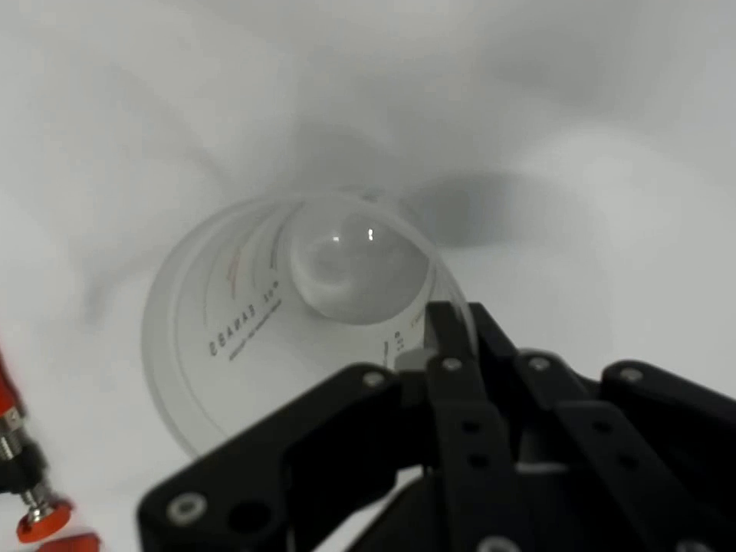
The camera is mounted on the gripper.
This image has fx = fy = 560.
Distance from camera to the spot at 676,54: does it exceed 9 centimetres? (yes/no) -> yes
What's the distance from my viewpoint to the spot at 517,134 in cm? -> 23.5
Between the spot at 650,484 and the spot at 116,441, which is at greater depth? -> spot at 116,441
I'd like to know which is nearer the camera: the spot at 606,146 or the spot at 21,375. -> spot at 606,146
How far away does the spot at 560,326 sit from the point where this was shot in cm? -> 26.0
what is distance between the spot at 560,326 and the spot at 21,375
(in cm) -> 27.3
